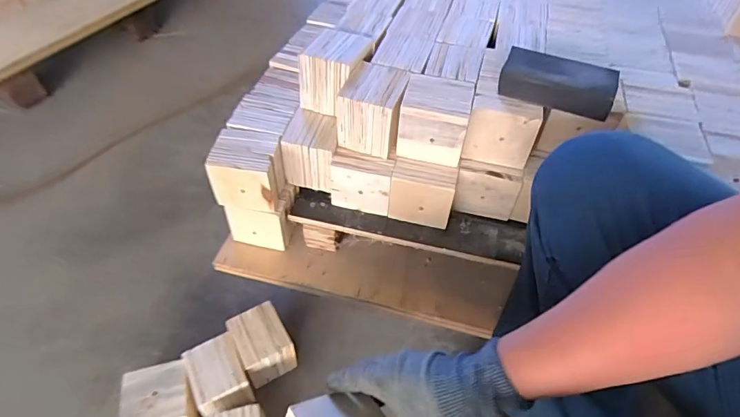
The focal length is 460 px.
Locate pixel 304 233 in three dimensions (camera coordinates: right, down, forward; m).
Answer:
(-0.108, 0.042, 0.761)

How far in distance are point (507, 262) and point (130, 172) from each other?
2.730 feet

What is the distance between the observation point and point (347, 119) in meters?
0.65

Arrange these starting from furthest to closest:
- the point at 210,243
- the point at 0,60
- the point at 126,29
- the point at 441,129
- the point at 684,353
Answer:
the point at 126,29 > the point at 0,60 > the point at 210,243 > the point at 441,129 > the point at 684,353

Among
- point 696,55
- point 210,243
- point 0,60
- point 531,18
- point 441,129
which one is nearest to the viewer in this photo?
point 441,129

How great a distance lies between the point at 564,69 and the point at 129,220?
2.893 feet

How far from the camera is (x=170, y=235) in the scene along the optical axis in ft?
3.09

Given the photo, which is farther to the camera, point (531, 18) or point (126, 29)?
point (126, 29)

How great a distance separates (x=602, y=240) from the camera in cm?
49.3

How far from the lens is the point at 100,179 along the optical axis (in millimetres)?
1033

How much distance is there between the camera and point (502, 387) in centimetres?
39.6

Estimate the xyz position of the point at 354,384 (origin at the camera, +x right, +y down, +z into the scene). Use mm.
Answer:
(-16, 176, 462)

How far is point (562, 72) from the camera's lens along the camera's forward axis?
24.06 inches

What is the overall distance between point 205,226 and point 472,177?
60.0 centimetres

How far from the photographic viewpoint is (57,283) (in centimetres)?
95.1

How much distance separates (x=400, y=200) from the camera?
2.261 feet

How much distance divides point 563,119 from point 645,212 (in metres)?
0.21

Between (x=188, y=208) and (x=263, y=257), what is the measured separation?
13.44 inches

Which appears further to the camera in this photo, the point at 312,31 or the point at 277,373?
the point at 312,31

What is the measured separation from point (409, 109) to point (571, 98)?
208mm

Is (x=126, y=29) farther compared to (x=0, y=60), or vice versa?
(x=126, y=29)

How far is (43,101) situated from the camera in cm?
123.3

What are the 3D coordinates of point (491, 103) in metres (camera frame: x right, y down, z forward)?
(0.164, -0.142, 0.623)
